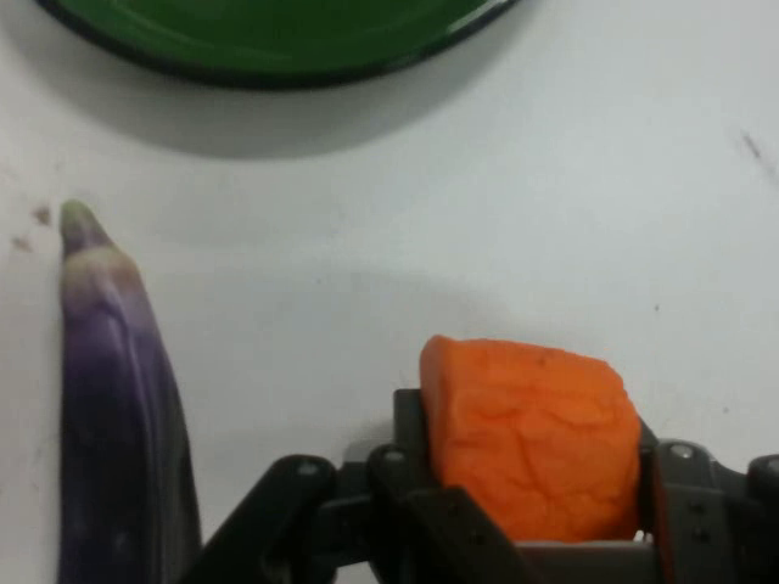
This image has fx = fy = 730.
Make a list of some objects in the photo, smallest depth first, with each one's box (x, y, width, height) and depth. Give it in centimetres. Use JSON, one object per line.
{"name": "purple eggplant", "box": [58, 202, 143, 382], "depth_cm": 20.3}
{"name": "green plate", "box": [38, 0, 477, 88], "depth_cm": 26.0}

